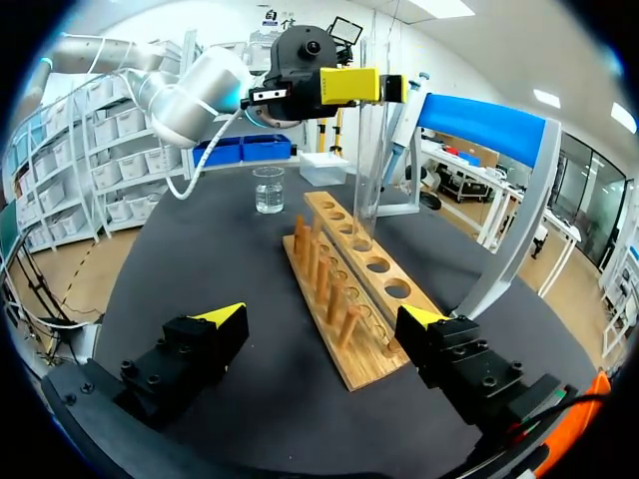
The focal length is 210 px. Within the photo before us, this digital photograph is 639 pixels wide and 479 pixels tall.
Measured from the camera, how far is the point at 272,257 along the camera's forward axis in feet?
0.997

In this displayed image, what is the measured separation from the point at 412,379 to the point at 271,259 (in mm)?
243

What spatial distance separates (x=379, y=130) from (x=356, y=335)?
0.603 feet

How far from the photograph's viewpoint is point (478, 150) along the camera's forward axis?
7.456 feet

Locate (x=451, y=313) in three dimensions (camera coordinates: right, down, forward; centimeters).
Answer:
(16.1, 10.2, 21.6)

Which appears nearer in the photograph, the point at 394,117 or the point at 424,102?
the point at 424,102

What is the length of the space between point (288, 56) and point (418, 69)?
10.801 feet

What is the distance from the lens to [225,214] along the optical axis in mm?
405

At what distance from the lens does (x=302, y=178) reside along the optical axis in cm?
61.5

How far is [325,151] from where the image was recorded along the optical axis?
232.8 centimetres

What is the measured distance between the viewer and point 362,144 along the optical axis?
0.473 feet

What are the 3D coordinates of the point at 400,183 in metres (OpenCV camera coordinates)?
(1.099, -0.711, 2.813)

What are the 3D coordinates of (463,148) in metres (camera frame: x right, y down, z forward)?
(2.072, -1.255, 2.432)

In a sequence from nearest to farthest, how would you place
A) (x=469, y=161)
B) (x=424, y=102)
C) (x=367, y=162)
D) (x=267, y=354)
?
(x=367, y=162), (x=267, y=354), (x=424, y=102), (x=469, y=161)

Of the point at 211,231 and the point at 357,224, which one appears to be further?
the point at 211,231

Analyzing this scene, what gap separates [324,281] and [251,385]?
0.128 m

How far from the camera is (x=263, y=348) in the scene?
182 millimetres

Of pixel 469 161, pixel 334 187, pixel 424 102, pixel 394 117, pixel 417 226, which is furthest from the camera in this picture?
pixel 469 161

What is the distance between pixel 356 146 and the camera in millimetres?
2493

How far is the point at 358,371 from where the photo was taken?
15.6 centimetres

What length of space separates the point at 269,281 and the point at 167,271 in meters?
0.165

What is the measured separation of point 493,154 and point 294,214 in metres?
3.629

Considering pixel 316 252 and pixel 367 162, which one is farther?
pixel 316 252
